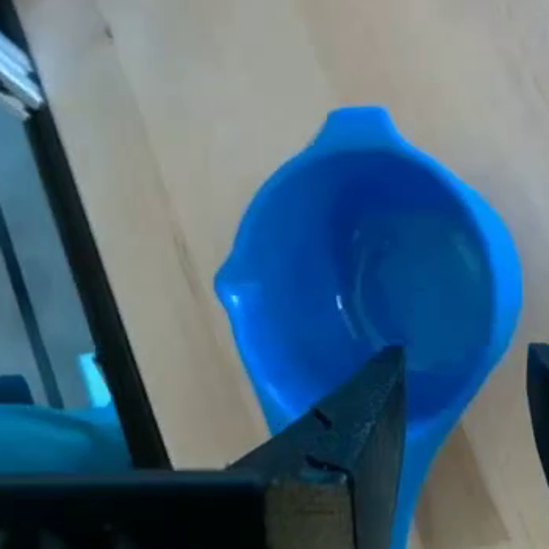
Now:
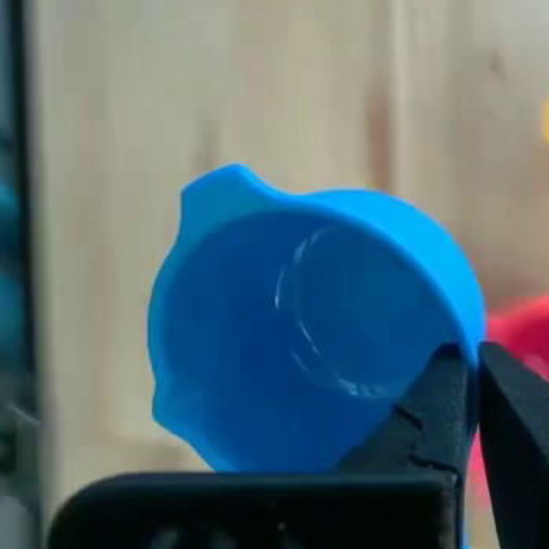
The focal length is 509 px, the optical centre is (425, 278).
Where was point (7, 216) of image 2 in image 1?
[127, 463]
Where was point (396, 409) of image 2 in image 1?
on the gripper
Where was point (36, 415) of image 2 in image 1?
out of view
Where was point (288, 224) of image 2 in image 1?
moved
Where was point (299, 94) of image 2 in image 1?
[474, 124]
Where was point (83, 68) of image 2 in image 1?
[158, 232]
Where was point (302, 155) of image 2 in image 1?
[518, 214]
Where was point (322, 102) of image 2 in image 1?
[519, 117]
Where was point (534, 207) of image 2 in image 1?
out of view
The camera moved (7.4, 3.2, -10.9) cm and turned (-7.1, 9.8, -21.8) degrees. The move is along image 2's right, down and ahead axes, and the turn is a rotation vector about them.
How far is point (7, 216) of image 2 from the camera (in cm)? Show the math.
Same point in image 1: (127, 463)
Lens distortion: too large to triangulate
Estimated depth: about 30.8 cm
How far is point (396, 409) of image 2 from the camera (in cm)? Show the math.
Same point in image 1: it moves with the camera, so can't triangulate
Estimated depth: about 7.4 cm
